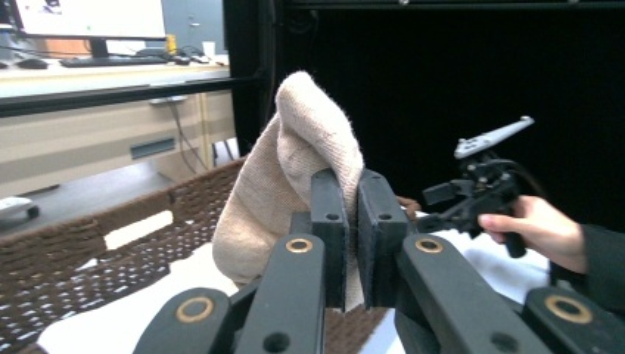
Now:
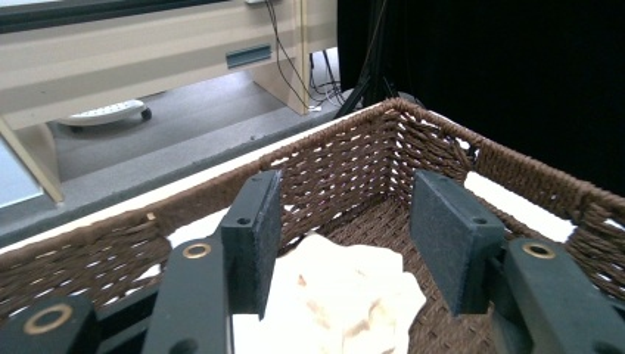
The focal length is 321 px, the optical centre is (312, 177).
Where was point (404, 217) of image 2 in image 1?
hidden
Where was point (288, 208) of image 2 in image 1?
[188, 222]
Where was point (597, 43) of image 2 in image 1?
[411, 126]
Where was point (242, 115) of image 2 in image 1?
hidden
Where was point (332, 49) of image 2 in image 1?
[232, 139]
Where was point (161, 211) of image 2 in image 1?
[103, 216]
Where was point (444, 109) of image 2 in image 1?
hidden
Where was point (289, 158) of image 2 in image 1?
[187, 187]
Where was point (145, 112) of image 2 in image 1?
[32, 210]
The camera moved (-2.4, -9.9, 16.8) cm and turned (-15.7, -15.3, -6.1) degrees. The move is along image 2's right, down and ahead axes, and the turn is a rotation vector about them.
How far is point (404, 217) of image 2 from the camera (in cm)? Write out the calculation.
Match in image 1: hidden, so can't triangulate
Depth ≈ 33.9 cm
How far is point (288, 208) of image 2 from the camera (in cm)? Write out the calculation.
Match in image 1: (188, 222)
Lens distortion: small
Corrected for the turn = (188, 222) rotated by (15.7, 15.3, 6.1) degrees = (280, 125)
Parallax in y = 125 − 208 = -83 px
Pixels from centre = 125 − 177 = -52 px
Depth = (focal length × move down − pixels from centre × move ahead) ÷ parallax = (321 × (-9.9) − (-52) × 16.8) ÷ (-83) = (-3177.9 − (-873.6)) ÷ (-83) = -2304.3 ÷ (-83) = 27.8 cm
